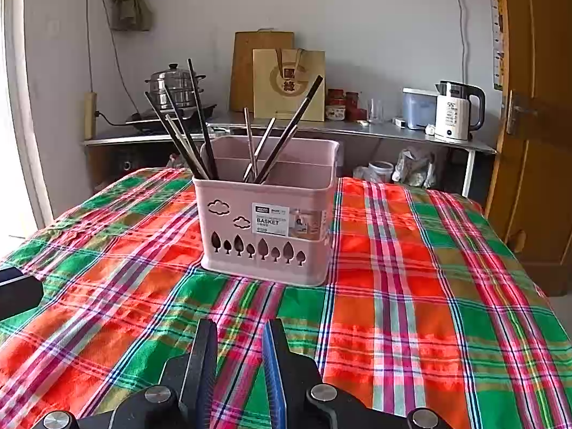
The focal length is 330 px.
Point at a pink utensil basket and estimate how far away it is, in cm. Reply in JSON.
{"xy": [270, 231], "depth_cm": 34.4}
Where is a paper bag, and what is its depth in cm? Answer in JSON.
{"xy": [286, 75], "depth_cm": 128.1}
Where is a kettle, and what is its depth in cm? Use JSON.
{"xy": [453, 127], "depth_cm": 100.8}
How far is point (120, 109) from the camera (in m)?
1.67
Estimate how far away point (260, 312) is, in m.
0.32
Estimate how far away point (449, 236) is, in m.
0.44
